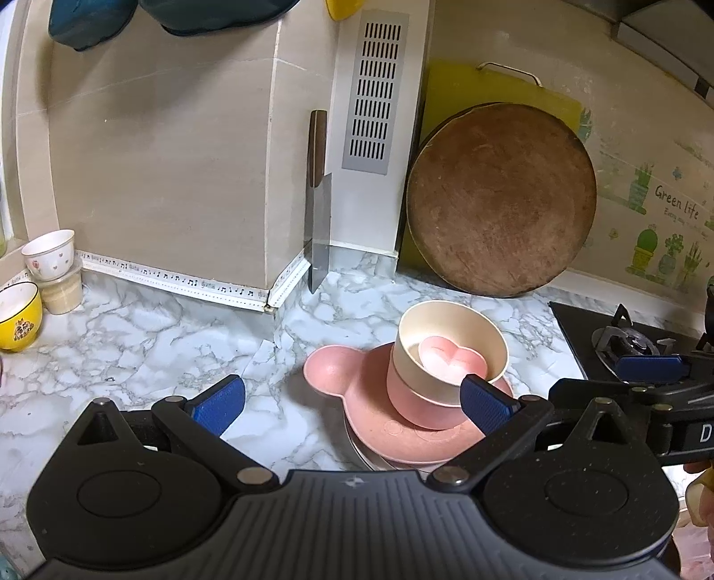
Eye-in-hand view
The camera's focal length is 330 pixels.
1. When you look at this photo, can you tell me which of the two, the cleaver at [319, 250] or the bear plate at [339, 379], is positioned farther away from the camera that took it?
the cleaver
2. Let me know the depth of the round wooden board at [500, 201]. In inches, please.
about 20.9 in
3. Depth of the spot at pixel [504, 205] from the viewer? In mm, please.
about 534 mm
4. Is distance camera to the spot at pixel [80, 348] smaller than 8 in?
no
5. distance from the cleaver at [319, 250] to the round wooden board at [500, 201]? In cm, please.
about 33.1 cm
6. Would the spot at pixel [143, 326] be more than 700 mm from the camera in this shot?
no
